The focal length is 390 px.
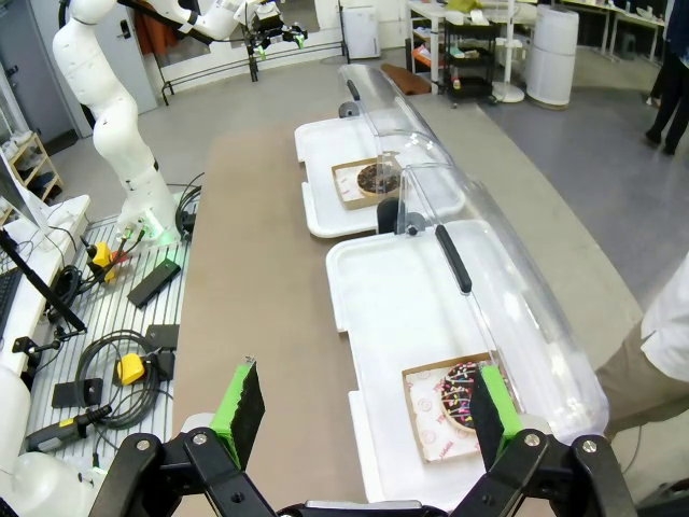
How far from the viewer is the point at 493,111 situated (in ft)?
9.33

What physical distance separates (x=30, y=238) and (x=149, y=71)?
3.33 metres

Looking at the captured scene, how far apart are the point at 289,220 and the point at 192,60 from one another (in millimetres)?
3783

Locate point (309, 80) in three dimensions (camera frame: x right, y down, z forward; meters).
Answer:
(-0.329, -1.759, 3.379)

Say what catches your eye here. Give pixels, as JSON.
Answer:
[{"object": "sprinkled donut", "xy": [466, 394]}]

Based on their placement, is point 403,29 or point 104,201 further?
point 403,29

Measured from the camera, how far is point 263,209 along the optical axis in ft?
2.66

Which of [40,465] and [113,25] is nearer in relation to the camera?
[40,465]

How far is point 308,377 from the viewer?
54.2cm

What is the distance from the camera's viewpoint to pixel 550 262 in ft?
5.72

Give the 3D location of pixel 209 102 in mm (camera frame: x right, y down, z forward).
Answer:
(-1295, -1575, 3363)

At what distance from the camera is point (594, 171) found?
2229mm

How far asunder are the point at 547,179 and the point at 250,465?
238.8 cm

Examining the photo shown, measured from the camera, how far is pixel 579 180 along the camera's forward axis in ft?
7.13

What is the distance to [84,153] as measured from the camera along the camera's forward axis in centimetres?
319.5

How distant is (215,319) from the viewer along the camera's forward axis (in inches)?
24.87

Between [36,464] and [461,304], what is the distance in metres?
0.67

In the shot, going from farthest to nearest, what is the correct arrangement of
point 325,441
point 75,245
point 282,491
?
point 75,245
point 325,441
point 282,491
